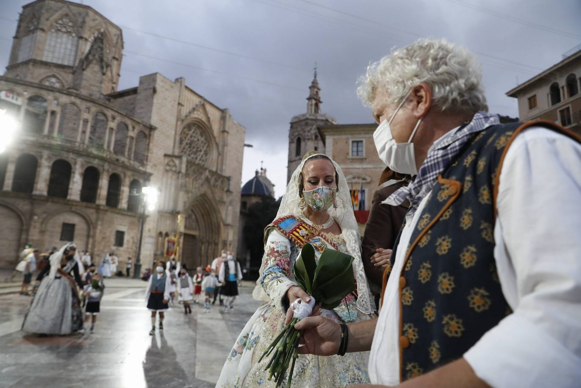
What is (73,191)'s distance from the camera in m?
23.4

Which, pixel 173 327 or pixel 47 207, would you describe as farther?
pixel 47 207

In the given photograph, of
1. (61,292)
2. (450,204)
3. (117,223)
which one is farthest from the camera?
(117,223)

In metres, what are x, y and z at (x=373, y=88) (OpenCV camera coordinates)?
(0.36, -0.46, 1.49)

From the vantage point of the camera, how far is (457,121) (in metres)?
1.19

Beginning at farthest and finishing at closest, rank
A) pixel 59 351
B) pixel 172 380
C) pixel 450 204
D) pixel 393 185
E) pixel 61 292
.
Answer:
pixel 61 292
pixel 59 351
pixel 172 380
pixel 393 185
pixel 450 204

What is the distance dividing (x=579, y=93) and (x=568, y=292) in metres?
27.0

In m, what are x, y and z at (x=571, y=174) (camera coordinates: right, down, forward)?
(0.60, -0.04, 0.73)

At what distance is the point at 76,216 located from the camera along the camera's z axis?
23469mm

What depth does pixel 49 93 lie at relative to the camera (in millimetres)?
23906

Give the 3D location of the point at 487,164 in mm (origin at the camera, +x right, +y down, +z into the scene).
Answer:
(514, -76, 885)

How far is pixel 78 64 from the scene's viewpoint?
31703 millimetres

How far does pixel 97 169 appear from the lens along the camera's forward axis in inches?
992

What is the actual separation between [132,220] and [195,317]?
741 inches

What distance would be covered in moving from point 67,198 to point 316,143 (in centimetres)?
3445

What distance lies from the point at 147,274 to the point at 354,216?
24.0 m

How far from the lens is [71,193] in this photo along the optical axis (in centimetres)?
2331

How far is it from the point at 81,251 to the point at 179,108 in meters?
15.5

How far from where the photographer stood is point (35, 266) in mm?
14062

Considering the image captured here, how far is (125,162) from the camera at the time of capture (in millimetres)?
26641

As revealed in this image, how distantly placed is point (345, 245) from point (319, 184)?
46cm

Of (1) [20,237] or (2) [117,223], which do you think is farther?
(2) [117,223]

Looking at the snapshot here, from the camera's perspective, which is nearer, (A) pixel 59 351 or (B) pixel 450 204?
(B) pixel 450 204
